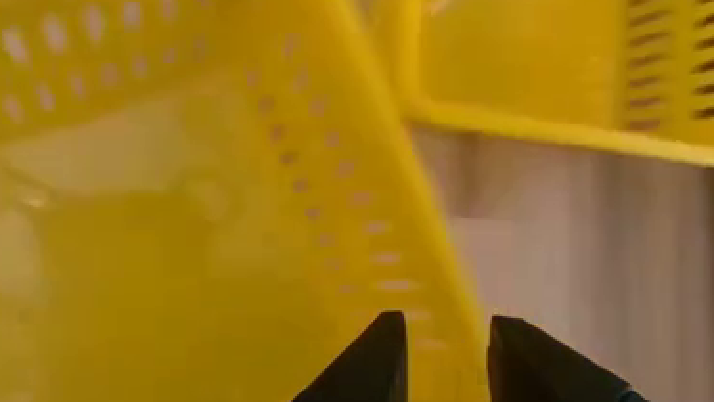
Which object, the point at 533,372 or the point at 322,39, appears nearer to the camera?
the point at 533,372

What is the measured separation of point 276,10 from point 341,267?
6.6 centimetres

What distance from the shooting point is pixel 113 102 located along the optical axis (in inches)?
6.00

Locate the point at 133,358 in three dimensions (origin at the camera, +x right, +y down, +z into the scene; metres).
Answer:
(-0.056, 0.040, 0.157)

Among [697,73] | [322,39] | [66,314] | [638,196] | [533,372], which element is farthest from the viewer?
[638,196]

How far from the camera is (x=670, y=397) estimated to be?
0.712 ft

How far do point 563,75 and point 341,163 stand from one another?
0.100 meters

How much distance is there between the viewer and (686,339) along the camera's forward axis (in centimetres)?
22.2

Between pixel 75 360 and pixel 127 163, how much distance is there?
0.049m

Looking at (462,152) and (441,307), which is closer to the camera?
(441,307)

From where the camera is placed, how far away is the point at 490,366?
0.100 m

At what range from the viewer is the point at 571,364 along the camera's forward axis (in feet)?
0.265

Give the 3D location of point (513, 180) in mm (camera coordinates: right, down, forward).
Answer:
(51, -6, 197)

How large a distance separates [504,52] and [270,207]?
9.1 centimetres

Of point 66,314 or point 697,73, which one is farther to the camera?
point 697,73

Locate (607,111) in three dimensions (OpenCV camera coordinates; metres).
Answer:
(0.086, -0.031, 0.208)

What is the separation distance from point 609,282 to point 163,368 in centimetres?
14.6

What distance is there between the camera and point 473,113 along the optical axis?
0.438 ft

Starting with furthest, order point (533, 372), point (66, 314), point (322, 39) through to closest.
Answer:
point (66, 314), point (322, 39), point (533, 372)

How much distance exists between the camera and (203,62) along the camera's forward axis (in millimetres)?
154

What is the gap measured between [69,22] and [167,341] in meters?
0.080

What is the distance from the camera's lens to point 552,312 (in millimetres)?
200

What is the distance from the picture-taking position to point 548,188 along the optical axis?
0.202m
